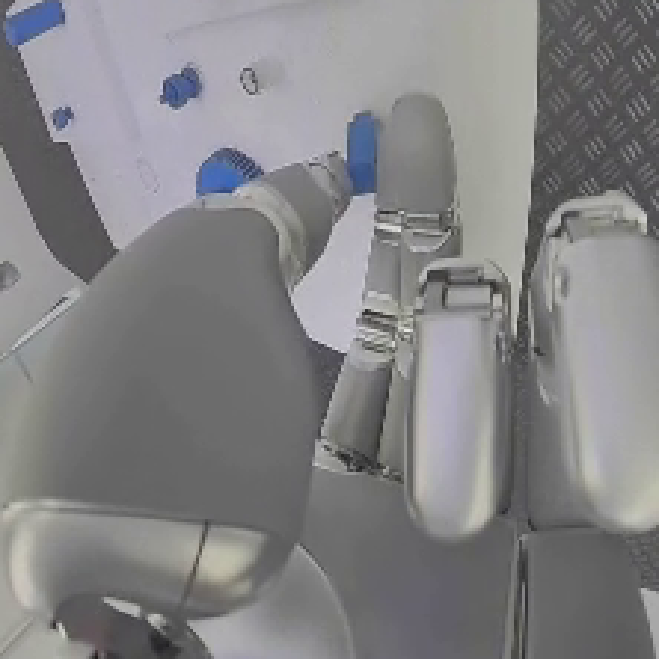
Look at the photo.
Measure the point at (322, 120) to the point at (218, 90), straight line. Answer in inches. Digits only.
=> 2.2
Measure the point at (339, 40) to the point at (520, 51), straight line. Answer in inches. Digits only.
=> 2.4
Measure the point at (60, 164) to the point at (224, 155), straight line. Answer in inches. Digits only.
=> 11.6
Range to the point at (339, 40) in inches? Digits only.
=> 4.8
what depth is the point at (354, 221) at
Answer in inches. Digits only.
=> 6.6
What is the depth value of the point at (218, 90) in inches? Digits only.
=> 6.5
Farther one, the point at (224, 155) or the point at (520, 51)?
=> point at (224, 155)
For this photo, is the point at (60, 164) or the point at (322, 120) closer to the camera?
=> point at (322, 120)
